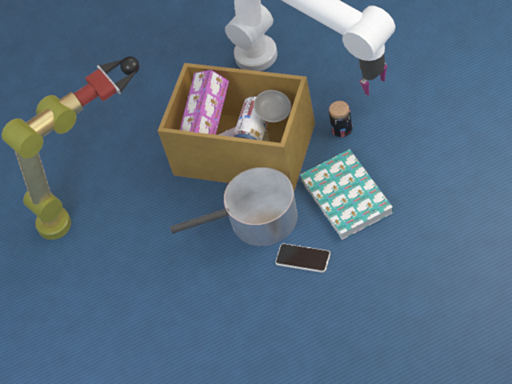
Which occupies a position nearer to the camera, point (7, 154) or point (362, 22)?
point (362, 22)

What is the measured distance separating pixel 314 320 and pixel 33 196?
2.890 feet

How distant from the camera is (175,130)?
3.459 metres

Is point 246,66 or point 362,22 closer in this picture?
point 362,22

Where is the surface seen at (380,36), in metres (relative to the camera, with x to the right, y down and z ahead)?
(0.346, -0.433, 3.346)

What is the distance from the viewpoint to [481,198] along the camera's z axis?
3.425 metres

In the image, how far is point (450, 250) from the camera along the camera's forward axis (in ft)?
10.966

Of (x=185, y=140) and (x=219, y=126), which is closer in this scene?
(x=185, y=140)

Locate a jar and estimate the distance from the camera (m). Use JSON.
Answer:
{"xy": [340, 118], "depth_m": 3.556}

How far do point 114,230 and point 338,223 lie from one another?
2.188 feet

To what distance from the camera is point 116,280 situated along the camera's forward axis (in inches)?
136.13

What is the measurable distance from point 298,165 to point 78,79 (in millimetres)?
855

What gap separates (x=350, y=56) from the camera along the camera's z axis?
380.9cm

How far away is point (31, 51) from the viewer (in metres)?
4.039

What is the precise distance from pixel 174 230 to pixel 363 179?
1.881 feet

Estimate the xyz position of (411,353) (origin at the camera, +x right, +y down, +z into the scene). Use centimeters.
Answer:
(41.2, 42.6, 318.1)

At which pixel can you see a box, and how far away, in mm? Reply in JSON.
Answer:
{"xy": [205, 102], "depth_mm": 3476}

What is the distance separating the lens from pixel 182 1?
13.338ft

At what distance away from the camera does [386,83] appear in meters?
3.722
